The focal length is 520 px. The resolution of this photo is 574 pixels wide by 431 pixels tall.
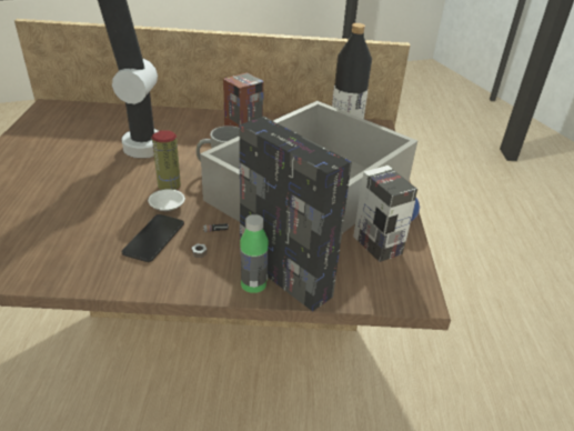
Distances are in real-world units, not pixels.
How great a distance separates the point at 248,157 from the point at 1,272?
1.673 ft

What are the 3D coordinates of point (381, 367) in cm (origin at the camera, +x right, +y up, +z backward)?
(36.2, -58.1, -198.5)

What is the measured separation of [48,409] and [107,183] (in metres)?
1.004

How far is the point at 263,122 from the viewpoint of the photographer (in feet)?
2.877

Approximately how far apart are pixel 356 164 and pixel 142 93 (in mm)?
550

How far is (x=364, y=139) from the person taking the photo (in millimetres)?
1299

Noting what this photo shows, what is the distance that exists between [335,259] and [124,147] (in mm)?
695

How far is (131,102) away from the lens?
1.241m

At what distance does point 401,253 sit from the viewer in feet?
3.475

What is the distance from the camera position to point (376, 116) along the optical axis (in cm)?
156.9

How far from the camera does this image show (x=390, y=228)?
39.12 inches

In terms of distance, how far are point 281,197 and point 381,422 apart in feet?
4.081

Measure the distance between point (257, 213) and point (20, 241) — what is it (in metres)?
0.490

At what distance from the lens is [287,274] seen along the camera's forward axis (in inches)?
36.83

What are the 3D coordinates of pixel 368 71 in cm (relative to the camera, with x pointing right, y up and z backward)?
(20.3, 36.0, -131.1)

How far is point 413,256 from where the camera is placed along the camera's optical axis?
1060mm

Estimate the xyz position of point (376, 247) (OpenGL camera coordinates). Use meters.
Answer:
(0.179, -0.063, -1.032)

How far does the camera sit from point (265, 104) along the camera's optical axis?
156.0 centimetres
